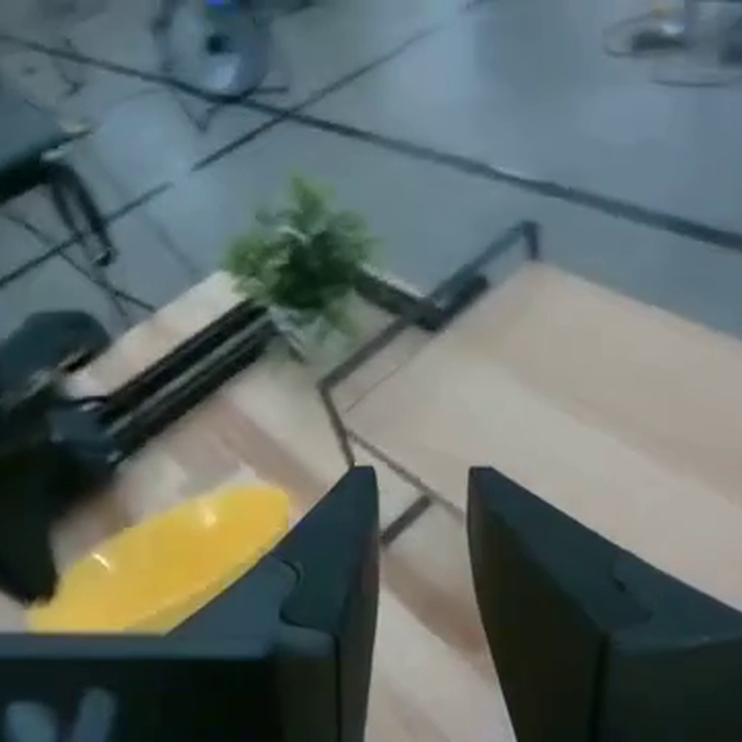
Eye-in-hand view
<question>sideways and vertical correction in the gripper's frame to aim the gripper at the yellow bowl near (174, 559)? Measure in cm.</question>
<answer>Go 10.5 centimetres left and 15.0 centimetres down.</answer>
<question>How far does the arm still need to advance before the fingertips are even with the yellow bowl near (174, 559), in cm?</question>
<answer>19.0 centimetres or so.</answer>
